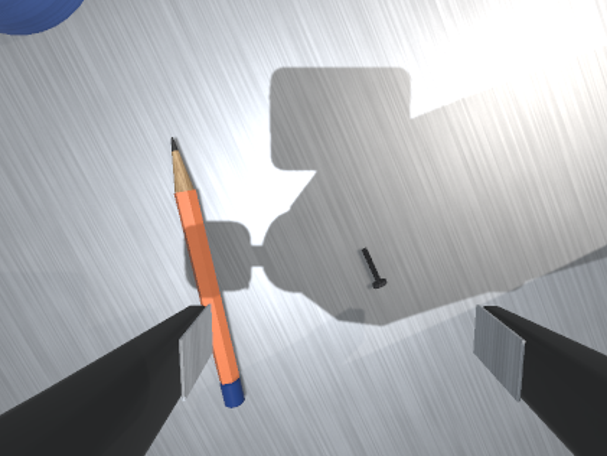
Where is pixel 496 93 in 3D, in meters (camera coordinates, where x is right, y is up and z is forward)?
(0.090, 0.062, 0.192)

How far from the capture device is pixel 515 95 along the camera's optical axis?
0.630 feet

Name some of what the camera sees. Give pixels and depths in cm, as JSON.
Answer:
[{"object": "bolt", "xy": [374, 270], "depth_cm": 19.9}, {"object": "pencil", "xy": [206, 280], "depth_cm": 19.7}]

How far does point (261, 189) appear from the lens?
7.90 inches

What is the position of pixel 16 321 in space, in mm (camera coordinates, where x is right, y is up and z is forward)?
(-144, -47, 212)

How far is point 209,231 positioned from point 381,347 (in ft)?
0.340

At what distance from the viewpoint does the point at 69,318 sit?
21.1cm

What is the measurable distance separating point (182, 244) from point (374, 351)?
11.0cm

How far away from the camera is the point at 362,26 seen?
0.190 meters

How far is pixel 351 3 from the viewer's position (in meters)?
0.189

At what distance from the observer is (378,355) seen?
0.689 feet

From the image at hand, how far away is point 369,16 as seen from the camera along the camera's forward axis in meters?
0.189

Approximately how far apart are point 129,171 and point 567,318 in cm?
22.8

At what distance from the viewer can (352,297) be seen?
206 mm
